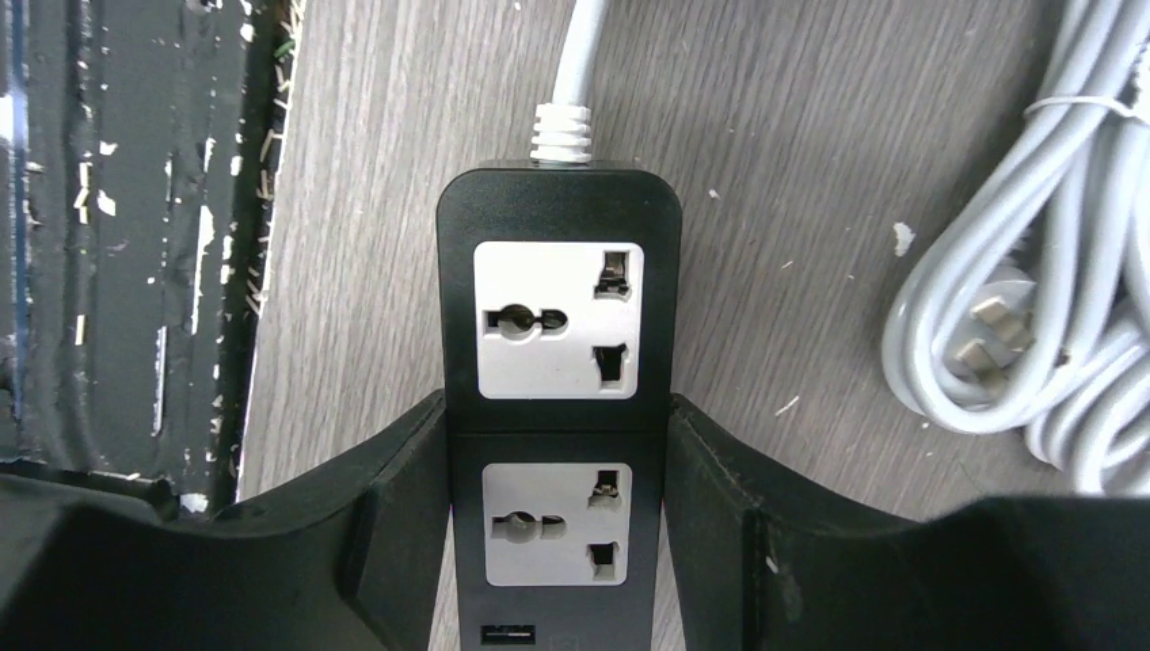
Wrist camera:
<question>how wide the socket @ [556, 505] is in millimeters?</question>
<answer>Approx. 33 mm</answer>
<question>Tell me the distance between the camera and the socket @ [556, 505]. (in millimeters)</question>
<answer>Approx. 134 mm</answer>
